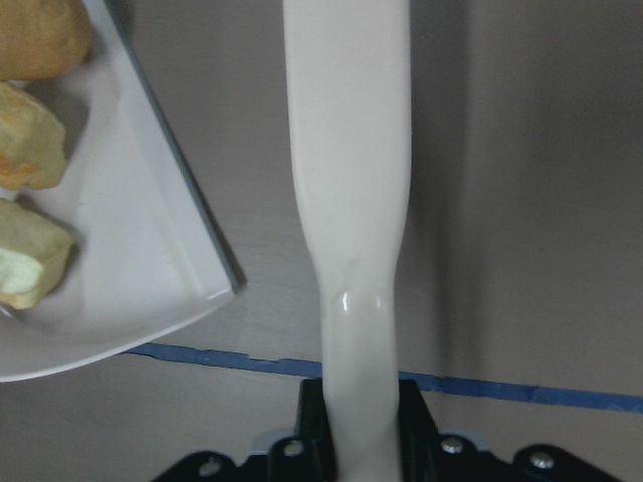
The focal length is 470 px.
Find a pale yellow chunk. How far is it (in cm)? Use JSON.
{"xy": [34, 245], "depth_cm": 27.9}
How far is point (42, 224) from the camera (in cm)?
28.6
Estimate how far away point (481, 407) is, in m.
0.27
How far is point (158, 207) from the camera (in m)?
0.28
